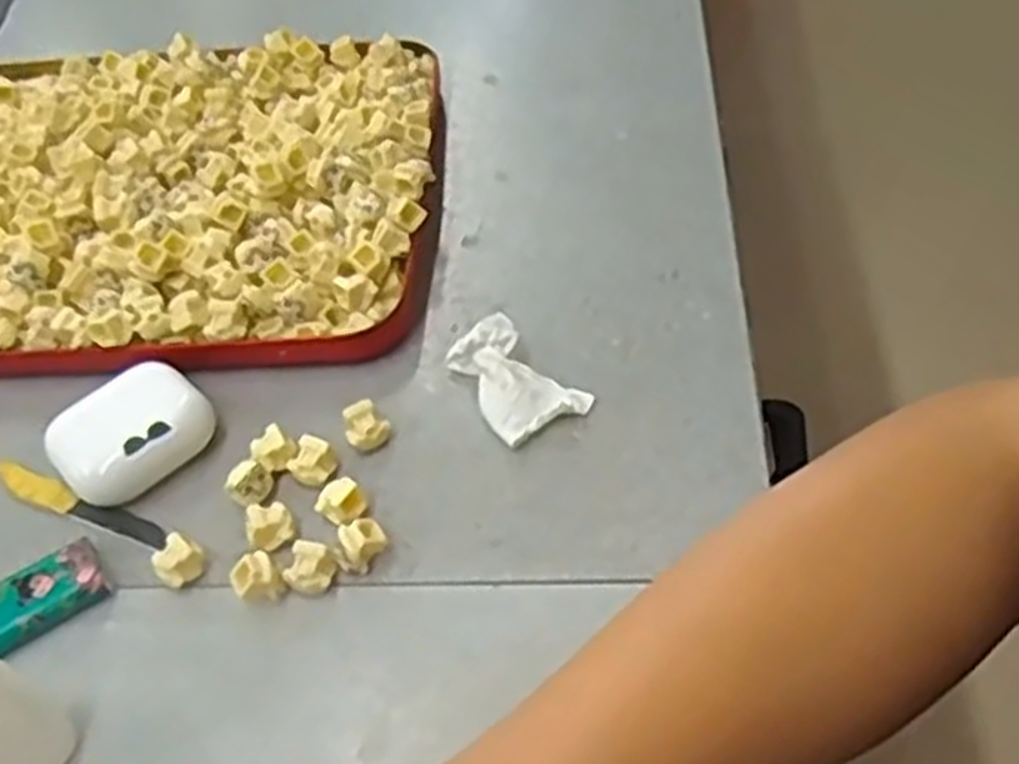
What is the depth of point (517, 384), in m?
0.372
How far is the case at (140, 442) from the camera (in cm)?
37.4
